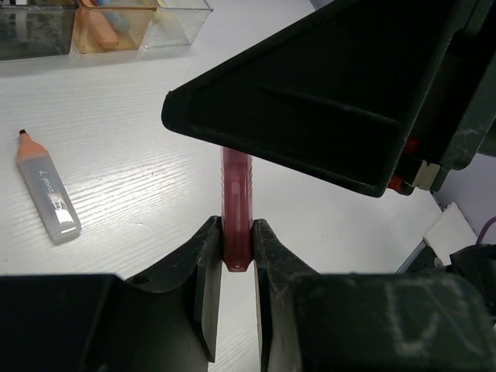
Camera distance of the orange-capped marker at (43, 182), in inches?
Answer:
~9.8 inches.
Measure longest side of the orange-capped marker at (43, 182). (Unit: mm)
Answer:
~103 millimeters.
